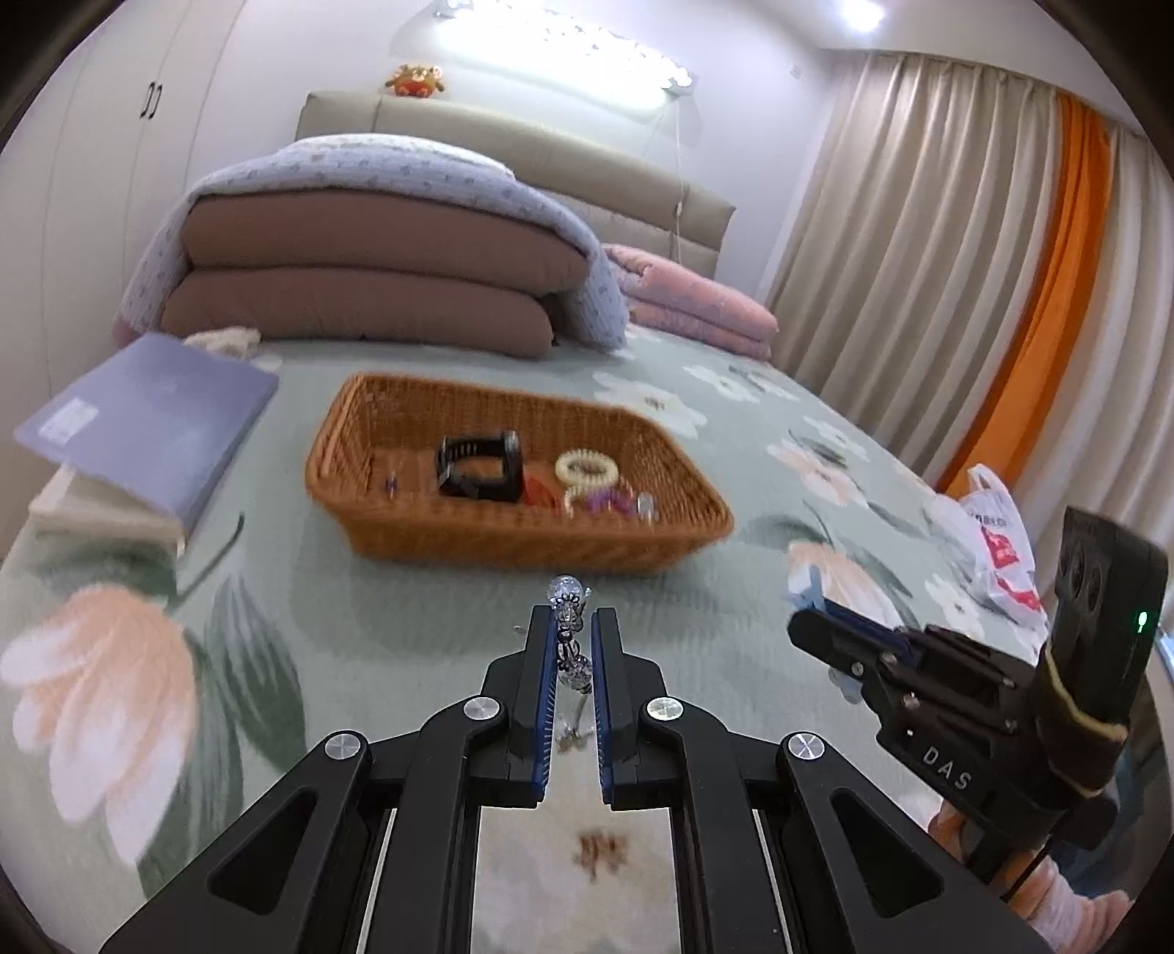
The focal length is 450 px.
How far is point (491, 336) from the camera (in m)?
0.637
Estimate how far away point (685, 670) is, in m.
0.272
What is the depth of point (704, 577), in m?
0.357
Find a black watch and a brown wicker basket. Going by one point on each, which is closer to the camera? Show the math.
Black watch: at (503, 488), depth ≈ 29.4 cm
Brown wicker basket: at (381, 419), depth ≈ 35.0 cm
Compare the depths: 29.4 < 35.0
Answer: black watch
